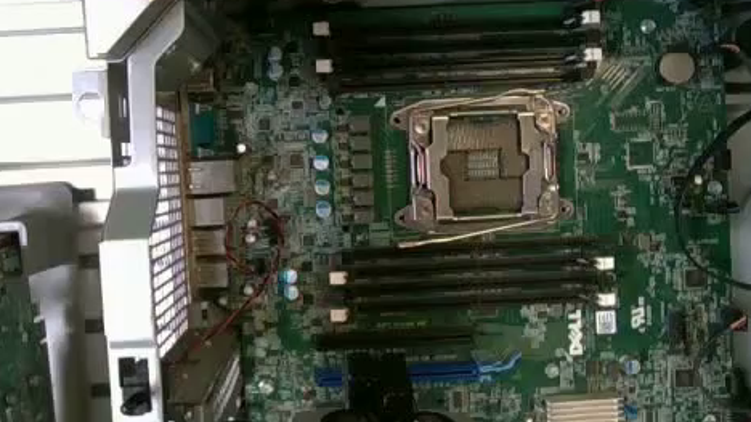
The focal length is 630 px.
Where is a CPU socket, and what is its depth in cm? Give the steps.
Pixel: (483, 153)
Edges: (412, 166), (556, 159)
Apparent size = sqrt((556 - 412)^2 + (166 - 159)^2) = 144 px
True size ≈ 8.1 cm
Distance = focal length * true size / apparent size = 630 * 8.1 / 144 = 35.4 cm
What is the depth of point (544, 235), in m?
0.358
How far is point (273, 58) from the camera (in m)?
0.351
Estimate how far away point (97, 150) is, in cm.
37.4
